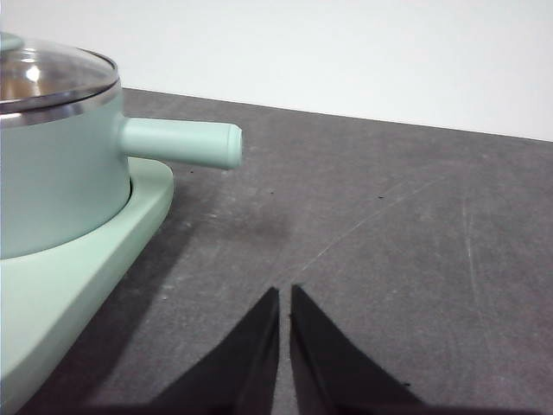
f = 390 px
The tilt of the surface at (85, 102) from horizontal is 80°.
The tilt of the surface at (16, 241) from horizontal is 90°.
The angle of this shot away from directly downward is 59°.
